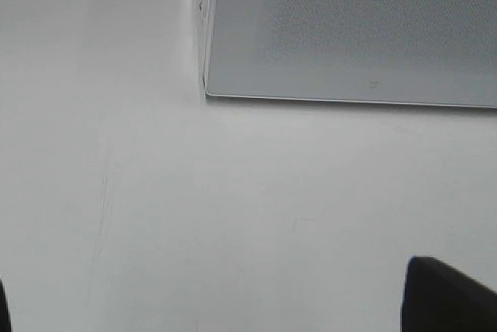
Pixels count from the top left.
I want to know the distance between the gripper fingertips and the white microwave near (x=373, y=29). Approximately 0.428 m
